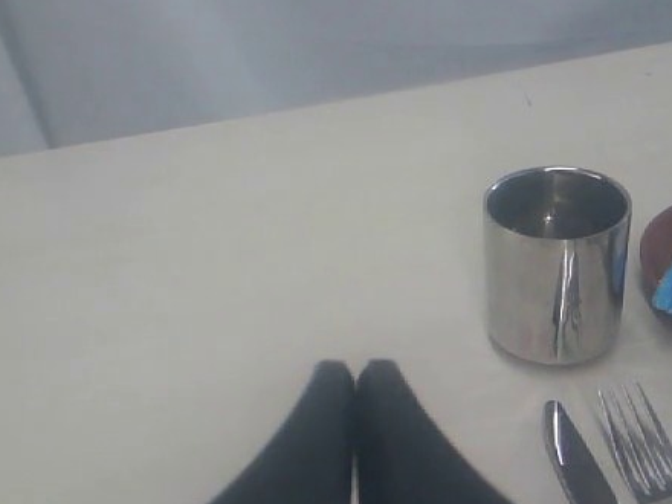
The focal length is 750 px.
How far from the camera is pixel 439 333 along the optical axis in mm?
391

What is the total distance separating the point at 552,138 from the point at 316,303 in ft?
0.77

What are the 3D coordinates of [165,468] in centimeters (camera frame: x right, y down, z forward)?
(-7.7, 9.8, 34.8)

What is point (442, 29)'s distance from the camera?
0.96 metres

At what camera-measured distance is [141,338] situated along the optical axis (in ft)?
1.40

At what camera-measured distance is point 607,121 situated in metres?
0.55

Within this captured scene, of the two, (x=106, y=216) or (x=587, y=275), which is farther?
(x=106, y=216)

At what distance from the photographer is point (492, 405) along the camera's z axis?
34.6cm

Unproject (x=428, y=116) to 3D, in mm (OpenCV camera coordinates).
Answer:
(75, -110, 606)

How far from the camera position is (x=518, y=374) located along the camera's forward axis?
359 mm

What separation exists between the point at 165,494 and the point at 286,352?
94mm

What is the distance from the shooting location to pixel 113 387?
1.304 feet

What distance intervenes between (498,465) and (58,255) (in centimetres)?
32.9

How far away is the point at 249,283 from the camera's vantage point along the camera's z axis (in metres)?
0.45

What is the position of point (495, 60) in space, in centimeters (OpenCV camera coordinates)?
(21.2, -25.5, 98.6)

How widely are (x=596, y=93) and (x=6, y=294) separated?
454 mm

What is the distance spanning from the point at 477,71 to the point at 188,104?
383 millimetres

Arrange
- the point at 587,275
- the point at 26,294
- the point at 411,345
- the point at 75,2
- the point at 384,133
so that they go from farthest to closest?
the point at 75,2 > the point at 384,133 > the point at 26,294 > the point at 411,345 > the point at 587,275

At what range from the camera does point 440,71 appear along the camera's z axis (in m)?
0.99

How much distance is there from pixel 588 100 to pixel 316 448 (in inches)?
21.93

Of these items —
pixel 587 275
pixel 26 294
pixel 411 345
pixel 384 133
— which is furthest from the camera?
pixel 384 133

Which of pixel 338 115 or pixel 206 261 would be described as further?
pixel 338 115
